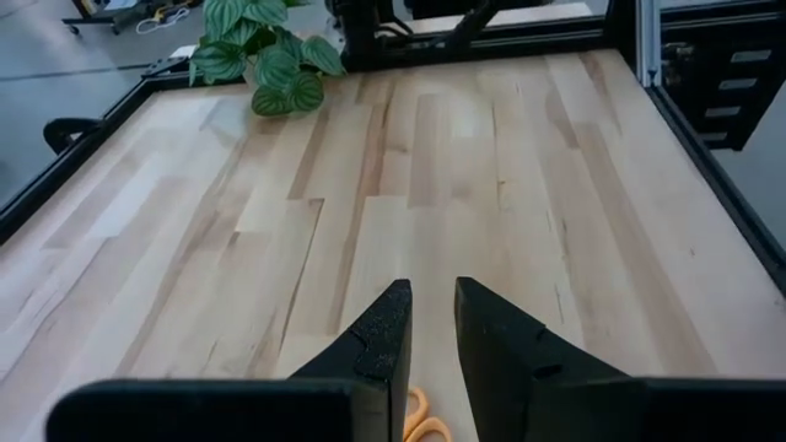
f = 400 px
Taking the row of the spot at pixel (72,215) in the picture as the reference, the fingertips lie below it.
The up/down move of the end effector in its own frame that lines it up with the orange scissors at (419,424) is 14.8 centimeters down.
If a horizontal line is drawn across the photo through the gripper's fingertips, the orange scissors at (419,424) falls below it.
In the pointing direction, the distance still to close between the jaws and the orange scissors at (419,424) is 9.5 centimeters.
